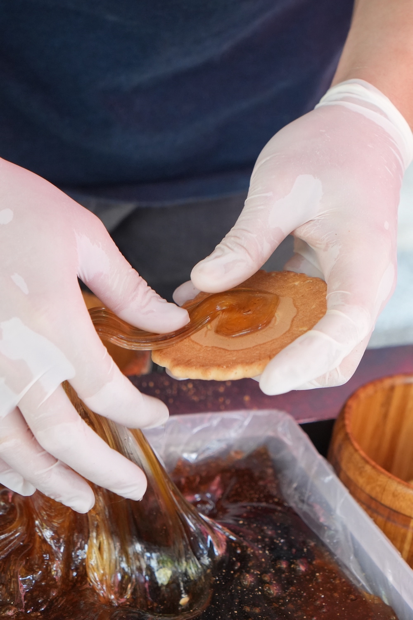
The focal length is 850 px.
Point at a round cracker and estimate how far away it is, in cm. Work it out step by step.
Location: (258, 353)
Opposite edges: (175, 375), (325, 286)
Apparent size = sqrt((325 - 175)^2 + (375 - 286)^2) = 174 px
Actual size: about 8.8 cm
Depth = focal length * actual size / apparent size = 850 * 8.8 / 174 = 43.0 cm
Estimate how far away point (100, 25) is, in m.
0.58
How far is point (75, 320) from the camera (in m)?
0.41
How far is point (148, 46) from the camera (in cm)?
59.3
